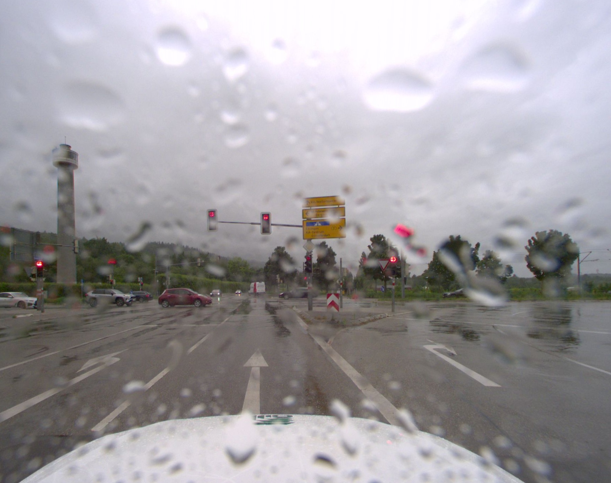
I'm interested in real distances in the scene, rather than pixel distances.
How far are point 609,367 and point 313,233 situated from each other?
51.5ft

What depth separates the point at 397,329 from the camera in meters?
12.9

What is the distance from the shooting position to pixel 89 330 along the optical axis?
11.3 metres

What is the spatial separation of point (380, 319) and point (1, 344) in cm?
1425

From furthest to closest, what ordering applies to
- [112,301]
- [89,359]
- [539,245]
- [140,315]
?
[539,245] → [112,301] → [140,315] → [89,359]

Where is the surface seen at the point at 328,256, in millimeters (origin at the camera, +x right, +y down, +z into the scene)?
(3471, 2605, 59589)

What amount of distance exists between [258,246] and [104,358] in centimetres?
1488

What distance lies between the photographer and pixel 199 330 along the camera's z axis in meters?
11.3

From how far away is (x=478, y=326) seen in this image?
13877 millimetres

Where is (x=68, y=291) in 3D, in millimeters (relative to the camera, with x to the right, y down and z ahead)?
(-39407, 7853, 51396)

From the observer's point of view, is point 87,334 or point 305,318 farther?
point 305,318

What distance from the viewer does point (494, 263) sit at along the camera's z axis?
211ft

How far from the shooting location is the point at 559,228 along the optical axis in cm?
5195

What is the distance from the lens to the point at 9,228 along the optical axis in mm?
22190

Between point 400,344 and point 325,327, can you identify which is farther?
point 325,327

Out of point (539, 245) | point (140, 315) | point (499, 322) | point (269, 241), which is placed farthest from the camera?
point (539, 245)

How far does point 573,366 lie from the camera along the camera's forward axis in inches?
283

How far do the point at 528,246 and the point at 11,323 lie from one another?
60444 mm

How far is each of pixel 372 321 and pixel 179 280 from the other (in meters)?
53.6

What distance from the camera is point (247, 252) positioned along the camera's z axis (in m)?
21.3

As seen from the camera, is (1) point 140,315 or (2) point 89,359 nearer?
(2) point 89,359

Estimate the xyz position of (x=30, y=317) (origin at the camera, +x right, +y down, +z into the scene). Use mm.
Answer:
(-15838, 4167, 17357)

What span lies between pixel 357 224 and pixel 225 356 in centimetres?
1555
